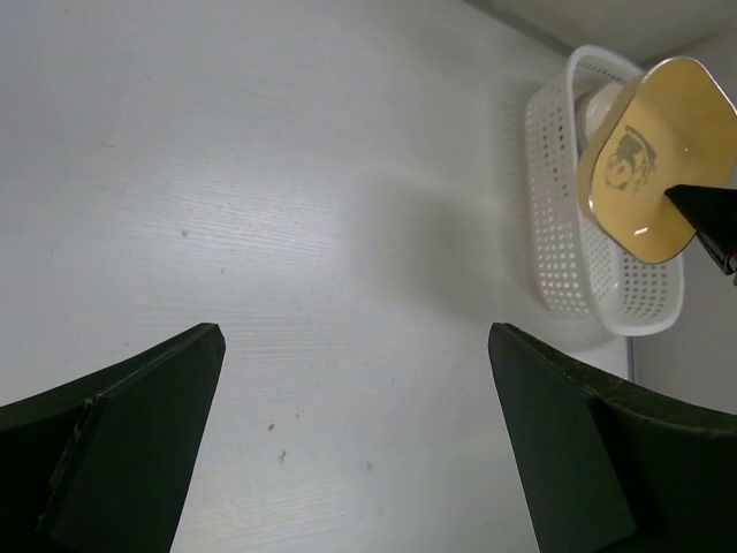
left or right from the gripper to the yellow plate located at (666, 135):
right
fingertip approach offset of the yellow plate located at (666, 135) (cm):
25.6
